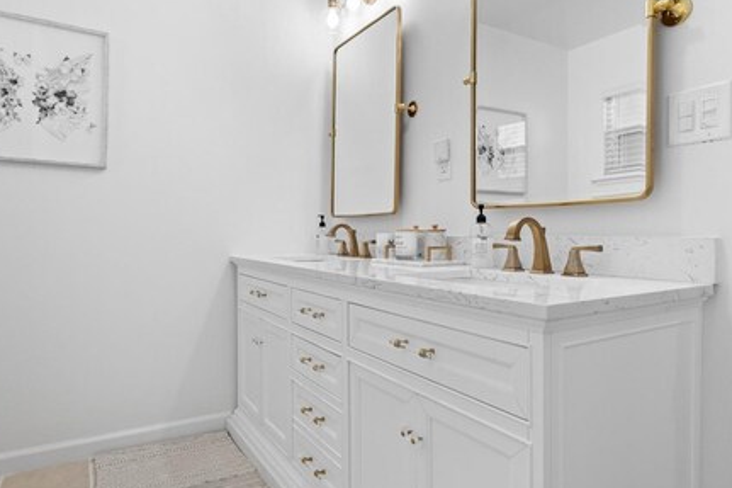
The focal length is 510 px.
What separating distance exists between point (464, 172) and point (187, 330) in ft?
4.85

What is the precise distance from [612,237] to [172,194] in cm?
185

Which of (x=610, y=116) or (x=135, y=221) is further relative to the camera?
(x=135, y=221)

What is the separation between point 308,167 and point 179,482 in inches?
62.0

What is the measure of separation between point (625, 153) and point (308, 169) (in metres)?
1.68

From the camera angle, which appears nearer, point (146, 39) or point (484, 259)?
point (484, 259)

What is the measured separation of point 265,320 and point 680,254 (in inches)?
58.5

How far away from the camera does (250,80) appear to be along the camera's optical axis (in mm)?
2533

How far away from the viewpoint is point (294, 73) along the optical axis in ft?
8.73

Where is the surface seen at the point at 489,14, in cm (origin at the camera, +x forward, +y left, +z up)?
(176, -43, 80)

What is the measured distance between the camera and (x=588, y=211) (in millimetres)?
1495

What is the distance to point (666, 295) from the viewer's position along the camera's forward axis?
1.12 metres

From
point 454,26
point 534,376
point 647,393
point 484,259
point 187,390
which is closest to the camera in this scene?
point 534,376

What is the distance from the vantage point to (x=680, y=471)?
118cm

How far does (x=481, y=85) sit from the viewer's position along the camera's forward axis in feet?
5.91

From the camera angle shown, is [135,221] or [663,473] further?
[135,221]

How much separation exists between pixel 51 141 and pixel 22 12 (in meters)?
0.53

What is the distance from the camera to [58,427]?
214 cm

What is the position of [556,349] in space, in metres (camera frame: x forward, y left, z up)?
(0.92, -0.34, -0.19)

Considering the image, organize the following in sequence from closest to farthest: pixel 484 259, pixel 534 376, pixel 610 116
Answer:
pixel 534 376, pixel 610 116, pixel 484 259

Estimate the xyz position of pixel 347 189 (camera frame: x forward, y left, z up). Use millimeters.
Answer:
(2564, 96, 276)

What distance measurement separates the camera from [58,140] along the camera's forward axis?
2.10 metres

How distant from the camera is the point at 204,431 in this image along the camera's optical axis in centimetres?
245
